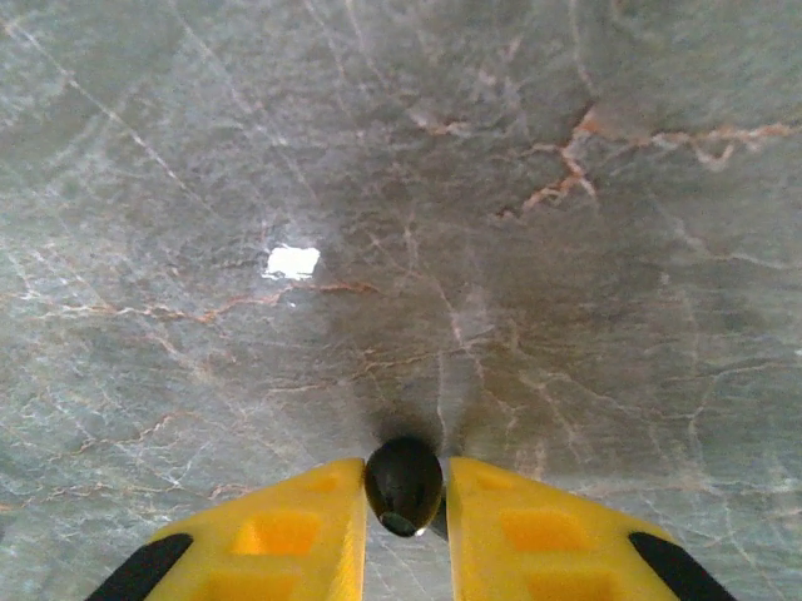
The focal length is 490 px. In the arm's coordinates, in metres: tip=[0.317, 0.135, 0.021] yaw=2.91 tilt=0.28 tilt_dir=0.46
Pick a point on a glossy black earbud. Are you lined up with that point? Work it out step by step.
Glossy black earbud: at (402, 472)
Going straight down, the gripper lands at: (408, 480)
Offset right in the image ≈ 0.000 m
Offset up in the image ≈ 0.009 m
Image right, in the arm's axes = (cos(yaw), sin(yaw)) = (cos(2.91), sin(2.91)) = (-0.973, 0.230)
Image up, in the arm's axes = (-sin(yaw), cos(yaw)) = (-0.230, -0.973)
Move = offset right × image right + offset up × image up = 0.000 × (-0.973, 0.230) + 0.009 × (-0.230, -0.973) = (-0.002, -0.009) m
New position = tip + move = (0.317, 0.135) + (-0.002, -0.009) = (0.315, 0.126) m
Distance to move = √((-0.002)² + (-0.009)²) = 0.009 m
Lined up (within 0.02 m)? 0.009 < 0.02, so yes
